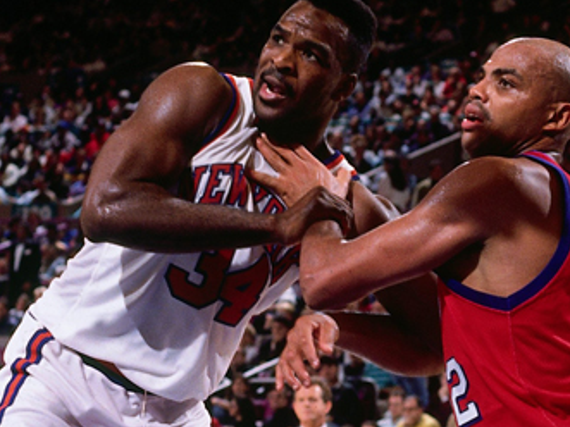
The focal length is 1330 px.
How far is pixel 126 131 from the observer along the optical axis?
11.7 feet

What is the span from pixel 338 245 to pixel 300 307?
10.4m

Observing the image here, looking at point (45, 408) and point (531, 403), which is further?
point (45, 408)

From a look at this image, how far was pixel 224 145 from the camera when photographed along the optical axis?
12.2ft

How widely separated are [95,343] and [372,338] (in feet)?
2.52

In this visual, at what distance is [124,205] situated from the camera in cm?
345

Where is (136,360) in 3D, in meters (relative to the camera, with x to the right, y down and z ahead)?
(-0.40, 0.40, 3.66)

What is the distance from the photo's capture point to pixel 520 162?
10.0 feet

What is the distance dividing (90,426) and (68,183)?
54.7 ft

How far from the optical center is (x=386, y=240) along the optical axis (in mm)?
3058

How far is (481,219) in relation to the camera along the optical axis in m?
2.97

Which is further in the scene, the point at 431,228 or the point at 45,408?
the point at 45,408

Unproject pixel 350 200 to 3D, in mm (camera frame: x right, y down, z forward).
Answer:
(184, -36, 3732)

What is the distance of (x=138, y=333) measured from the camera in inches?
145

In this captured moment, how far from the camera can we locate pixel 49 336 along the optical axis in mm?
3779

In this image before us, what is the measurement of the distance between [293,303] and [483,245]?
421 inches

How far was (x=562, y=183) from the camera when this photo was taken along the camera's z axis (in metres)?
3.05

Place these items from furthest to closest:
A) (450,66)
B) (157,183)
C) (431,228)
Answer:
(450,66) > (157,183) > (431,228)

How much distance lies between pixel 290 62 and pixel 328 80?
0.13 m

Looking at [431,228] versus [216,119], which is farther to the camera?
[216,119]

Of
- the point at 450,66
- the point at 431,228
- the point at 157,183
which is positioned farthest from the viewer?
the point at 450,66

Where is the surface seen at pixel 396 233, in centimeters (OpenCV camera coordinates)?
(26, 5, 305)

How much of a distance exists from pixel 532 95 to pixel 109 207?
112 centimetres
